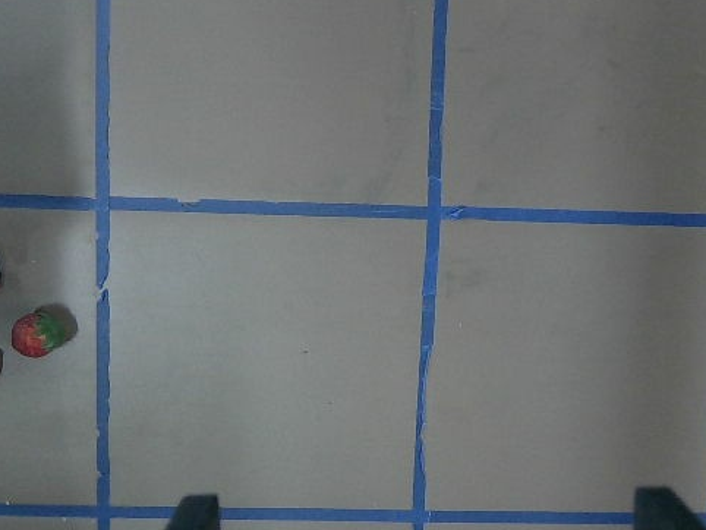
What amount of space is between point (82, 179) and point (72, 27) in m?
0.107

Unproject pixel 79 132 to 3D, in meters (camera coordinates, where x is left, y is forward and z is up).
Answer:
(0.197, 0.495, 0.096)

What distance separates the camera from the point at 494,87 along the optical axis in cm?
49.6

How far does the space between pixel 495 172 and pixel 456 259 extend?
7.2 centimetres

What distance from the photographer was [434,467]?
531 mm

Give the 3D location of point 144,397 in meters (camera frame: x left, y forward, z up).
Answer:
(0.158, 0.520, -0.101)

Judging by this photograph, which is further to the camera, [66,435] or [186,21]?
[66,435]

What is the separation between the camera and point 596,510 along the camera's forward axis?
53.8 cm

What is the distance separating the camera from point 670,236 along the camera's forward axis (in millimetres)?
512

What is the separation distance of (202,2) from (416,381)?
32.0cm

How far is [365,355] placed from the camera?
1.704 ft

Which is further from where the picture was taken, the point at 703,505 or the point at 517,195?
the point at 703,505

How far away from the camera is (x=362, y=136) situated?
0.499 m

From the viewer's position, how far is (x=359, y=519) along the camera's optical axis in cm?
53.5

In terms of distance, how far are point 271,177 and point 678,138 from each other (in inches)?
12.04

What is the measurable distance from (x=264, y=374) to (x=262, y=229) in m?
0.111

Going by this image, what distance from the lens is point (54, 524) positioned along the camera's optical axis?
531 mm

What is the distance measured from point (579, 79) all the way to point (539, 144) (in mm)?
55

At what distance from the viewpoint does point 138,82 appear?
0.492 metres

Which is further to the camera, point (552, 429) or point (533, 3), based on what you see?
point (552, 429)

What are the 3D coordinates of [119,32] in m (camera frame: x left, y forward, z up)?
(0.166, 0.488, 0.165)
